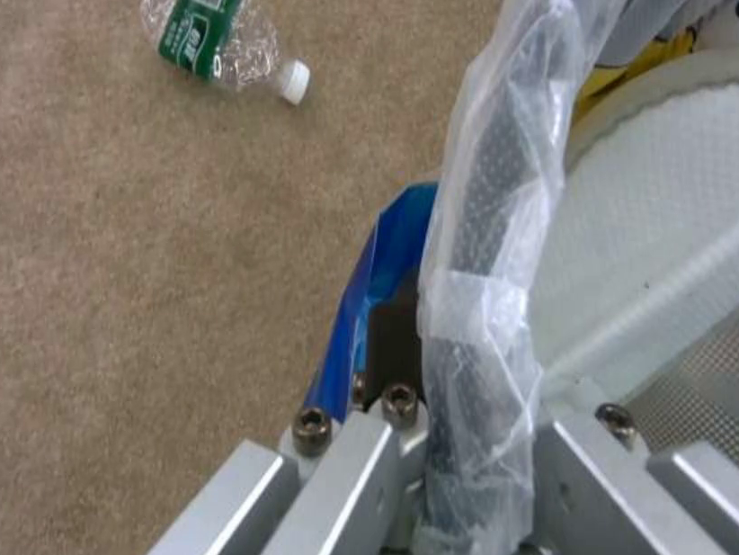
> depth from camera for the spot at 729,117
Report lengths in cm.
About 13.8 cm.
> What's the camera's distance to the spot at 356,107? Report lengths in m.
About 0.474 m.
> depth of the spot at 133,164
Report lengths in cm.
About 41.4 cm.
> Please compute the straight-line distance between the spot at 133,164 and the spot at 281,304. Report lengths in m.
About 0.168 m.
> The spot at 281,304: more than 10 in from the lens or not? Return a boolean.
True
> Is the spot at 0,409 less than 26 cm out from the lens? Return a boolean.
False
